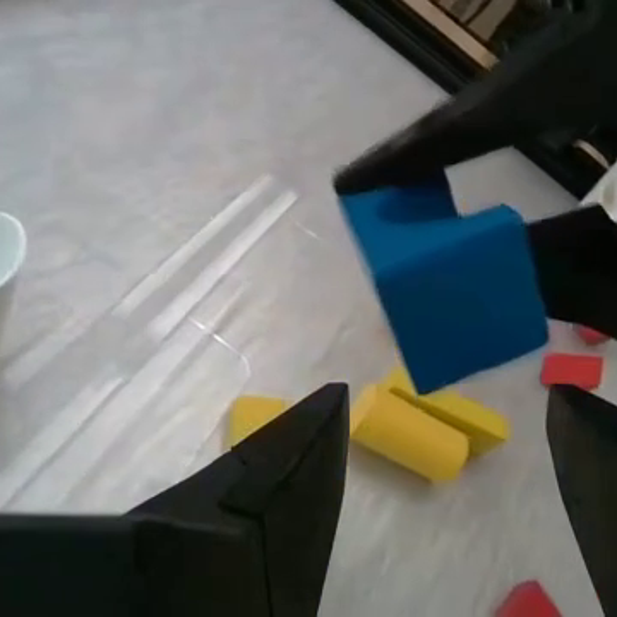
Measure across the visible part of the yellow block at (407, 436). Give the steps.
Actual span ≈ 3.0 cm
Edges: (394, 461), (421, 410)
Span in pixels = √((421 - 394)² + (461 - 410)²) = 58 px
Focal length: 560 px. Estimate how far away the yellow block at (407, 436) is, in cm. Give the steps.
Distance = focal length · actual span / span in pixels = 560 · 3.0 / 58 = 29.0 cm
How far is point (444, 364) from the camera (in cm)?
11.3
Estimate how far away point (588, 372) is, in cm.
38.9
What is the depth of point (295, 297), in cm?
32.8
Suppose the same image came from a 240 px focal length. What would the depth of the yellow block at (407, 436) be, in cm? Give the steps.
Distance = focal length · actual span / span in pixels = 240 · 3.0 / 58 = 12.4 cm
